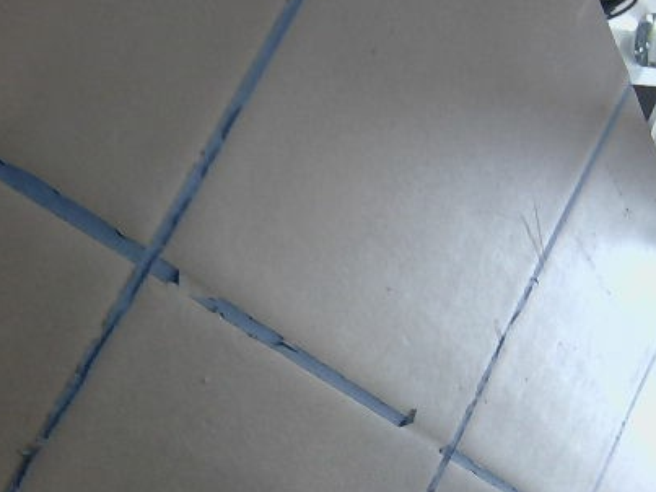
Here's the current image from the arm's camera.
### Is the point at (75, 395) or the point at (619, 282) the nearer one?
the point at (75, 395)

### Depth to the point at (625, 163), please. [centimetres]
approximately 74.8 centimeters

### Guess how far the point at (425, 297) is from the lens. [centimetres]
approximately 55.2 centimeters

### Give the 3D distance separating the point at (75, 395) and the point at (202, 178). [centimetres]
approximately 12.4 centimeters

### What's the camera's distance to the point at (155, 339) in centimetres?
approximately 38.2 centimeters

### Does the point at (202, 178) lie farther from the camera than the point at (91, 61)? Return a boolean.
true

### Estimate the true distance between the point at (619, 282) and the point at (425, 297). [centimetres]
approximately 33.6 centimeters

